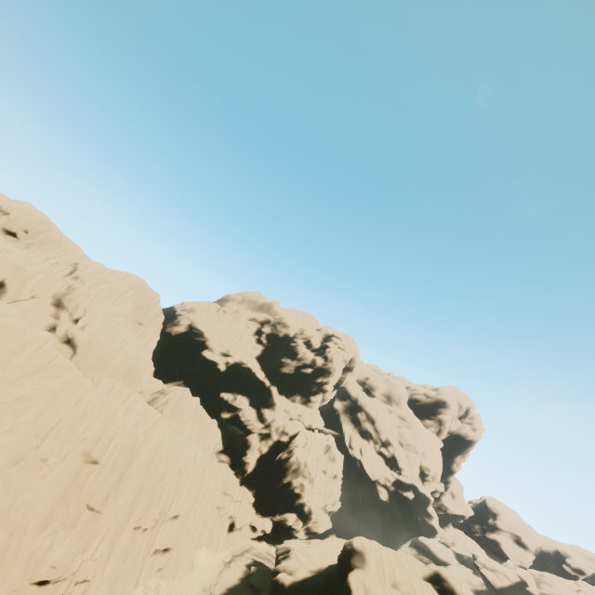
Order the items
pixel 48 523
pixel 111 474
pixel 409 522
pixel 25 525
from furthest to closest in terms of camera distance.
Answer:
1. pixel 409 522
2. pixel 111 474
3. pixel 48 523
4. pixel 25 525

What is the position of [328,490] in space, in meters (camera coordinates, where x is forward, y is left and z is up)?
(54.00, -5.65, -35.02)

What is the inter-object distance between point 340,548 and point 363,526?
22.6 meters

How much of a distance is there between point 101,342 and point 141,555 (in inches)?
821

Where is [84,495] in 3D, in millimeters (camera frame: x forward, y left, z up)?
(20250, 14523, -13447)

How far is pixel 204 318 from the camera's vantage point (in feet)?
193

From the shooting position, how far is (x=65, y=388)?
21.7m

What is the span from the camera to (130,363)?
36.1m

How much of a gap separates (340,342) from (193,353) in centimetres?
2954

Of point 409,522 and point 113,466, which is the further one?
point 409,522

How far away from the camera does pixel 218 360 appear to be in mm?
55406

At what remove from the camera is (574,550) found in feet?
228

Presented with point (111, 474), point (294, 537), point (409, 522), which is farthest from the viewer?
point (409, 522)

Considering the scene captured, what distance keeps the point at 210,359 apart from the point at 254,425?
14.4 m

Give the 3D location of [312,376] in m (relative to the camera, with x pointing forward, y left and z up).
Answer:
(57.34, -2.96, -15.32)

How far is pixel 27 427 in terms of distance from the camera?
1792cm

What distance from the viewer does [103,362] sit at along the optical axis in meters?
33.0

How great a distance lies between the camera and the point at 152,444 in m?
27.3

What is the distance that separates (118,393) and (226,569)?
952 inches

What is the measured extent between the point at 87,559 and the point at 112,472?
5.27 meters

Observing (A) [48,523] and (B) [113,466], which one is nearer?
(A) [48,523]

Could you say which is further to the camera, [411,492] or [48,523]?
[411,492]

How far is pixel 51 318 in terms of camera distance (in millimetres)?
33688
